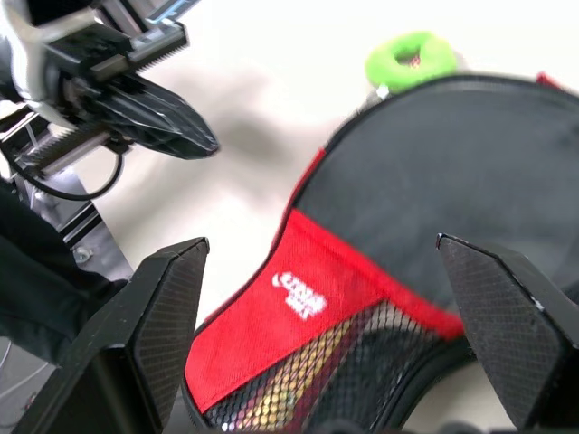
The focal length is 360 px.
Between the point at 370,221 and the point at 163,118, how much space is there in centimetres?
12.5

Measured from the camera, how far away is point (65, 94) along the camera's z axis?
0.665 feet

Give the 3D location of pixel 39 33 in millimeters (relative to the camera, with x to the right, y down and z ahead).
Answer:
(-133, -100, 191)

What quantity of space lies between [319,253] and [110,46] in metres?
0.163

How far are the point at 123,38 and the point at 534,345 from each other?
231 mm

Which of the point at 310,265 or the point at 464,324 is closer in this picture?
the point at 464,324

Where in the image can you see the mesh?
(336, 384)

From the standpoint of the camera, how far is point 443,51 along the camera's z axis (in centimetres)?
25.7

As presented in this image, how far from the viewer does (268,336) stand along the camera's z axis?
19.1 centimetres

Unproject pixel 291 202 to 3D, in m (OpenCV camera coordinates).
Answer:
(0.004, -0.009, 0.228)

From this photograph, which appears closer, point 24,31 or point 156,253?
point 156,253

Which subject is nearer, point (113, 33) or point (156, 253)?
point (156, 253)

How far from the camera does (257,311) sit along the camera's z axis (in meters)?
0.201

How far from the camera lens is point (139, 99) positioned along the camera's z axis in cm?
18.5

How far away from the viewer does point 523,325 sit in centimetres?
6.8

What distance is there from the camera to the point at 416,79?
25.1 cm

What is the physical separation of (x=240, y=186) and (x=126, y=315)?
23.9cm

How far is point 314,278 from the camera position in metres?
0.197
